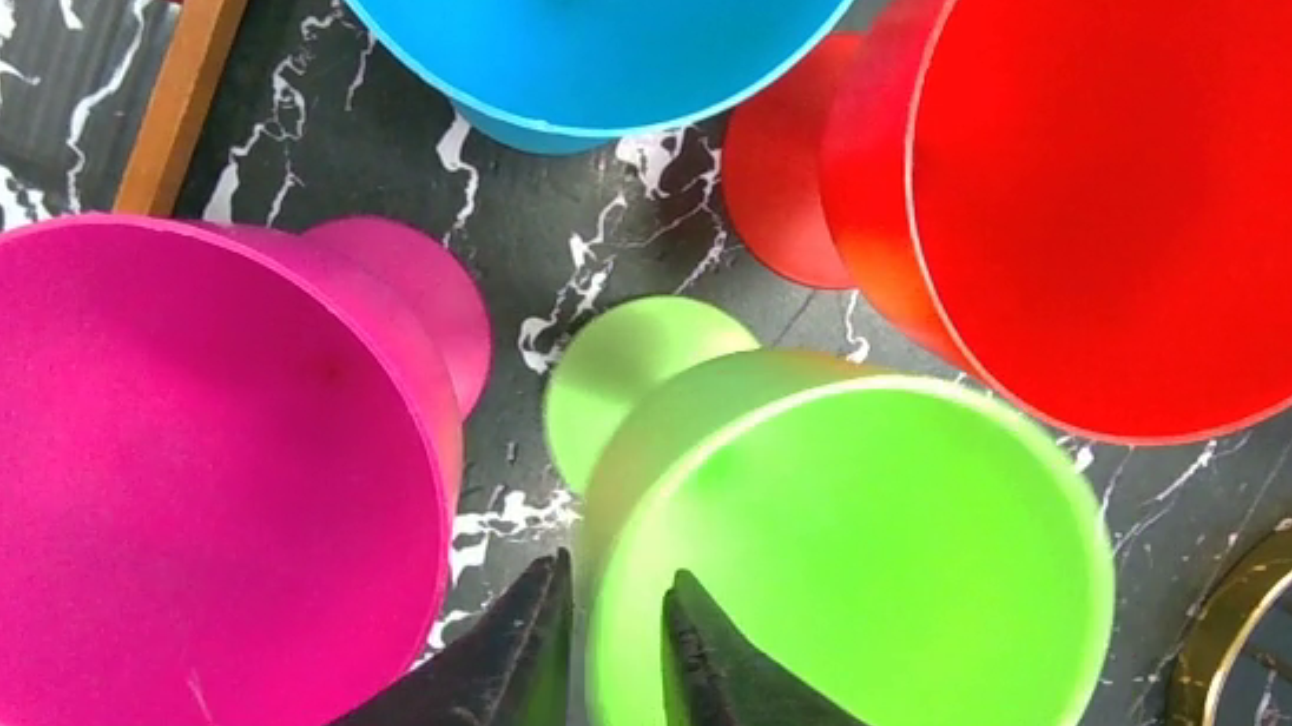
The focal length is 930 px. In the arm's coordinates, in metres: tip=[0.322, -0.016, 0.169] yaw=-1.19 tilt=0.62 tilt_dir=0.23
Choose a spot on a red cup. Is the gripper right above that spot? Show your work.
Red cup: pixel (1109, 156)
Spot straight below the gripper: (613, 588)
Error right in the picture: about 0.108 m
Error up in the picture: about 0.072 m
Picture right, in the arm's axes = (cos(yaw), sin(yaw)) = (cos(-1.19), sin(-1.19)) = (0.372, -0.928)
Picture up, in the arm's axes = (-sin(yaw), cos(yaw)) = (0.928, 0.372)
Move = error right * picture right + error up * picture up = 0.108 * (0.372, -0.928) + 0.072 * (0.928, 0.372) = (0.107, -0.073) m
Target = tip + move = (0.322, -0.016) + (0.107, -0.073) = (0.429, -0.089) m
Length of the move = sqrt(0.107^2 + (-0.073)^2) = 0.130 m
Lined up (within 0.02 m)? 0.130 >= 0.02, so no
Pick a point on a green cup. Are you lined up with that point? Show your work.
Green cup: pixel (890, 529)
Spot straight below the gripper: (613, 588)
Error right in the picture: about 0.055 m
Error up in the picture: about 0.001 m
Picture right, in the arm's axes = (cos(yaw), sin(yaw)) = (cos(-1.19), sin(-1.19)) = (0.372, -0.928)
Picture up, in the arm's axes = (-sin(yaw), cos(yaw)) = (0.928, 0.372)
Move = error right * picture right + error up * picture up = 0.055 * (0.372, -0.928) + 0.001 * (0.928, 0.372) = (0.021, -0.051) m
Target = tip + move = (0.322, -0.016) + (0.021, -0.051) = (0.343, -0.067) m
Length of the move = sqrt(0.021^2 + (-0.051)^2) = 0.055 m
Lined up (within 0.02 m)? 0.055 >= 0.02, so no
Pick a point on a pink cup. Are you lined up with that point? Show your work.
Pink cup: pixel (178, 439)
Spot straight below the gripper: (613, 588)
Error right in the picture: about -0.083 m
Error up in the picture: about 0.015 m
Picture right, in the arm's axes = (cos(yaw), sin(yaw)) = (cos(-1.19), sin(-1.19)) = (0.372, -0.928)
Picture up, in the arm's axes = (-sin(yaw), cos(yaw)) = (0.928, 0.372)
Move = error right * picture right + error up * picture up = -0.083 * (0.372, -0.928) + 0.015 * (0.928, 0.372) = (-0.017, 0.083) m
Target = tip + move = (0.322, -0.016) + (-0.017, 0.083) = (0.305, 0.067) m
Length of the move = sqrt((-0.017)^2 + 0.083^2) = 0.085 m
Lined up (within 0.02 m)? 0.085 >= 0.02, so no
